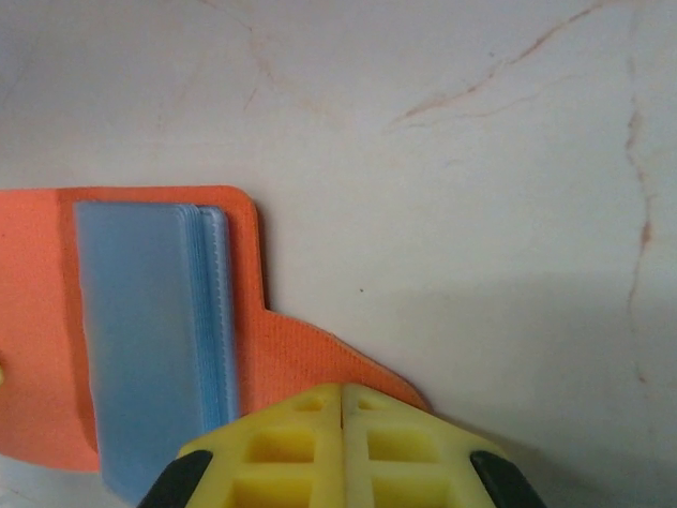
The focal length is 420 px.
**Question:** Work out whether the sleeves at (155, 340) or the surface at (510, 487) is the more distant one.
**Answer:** The sleeves at (155, 340)

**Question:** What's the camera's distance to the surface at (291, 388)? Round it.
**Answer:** Around 10 centimetres

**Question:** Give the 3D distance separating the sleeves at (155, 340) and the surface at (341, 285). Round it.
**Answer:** Around 5 centimetres

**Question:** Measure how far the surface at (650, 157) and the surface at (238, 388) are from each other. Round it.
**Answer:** Around 10 centimetres

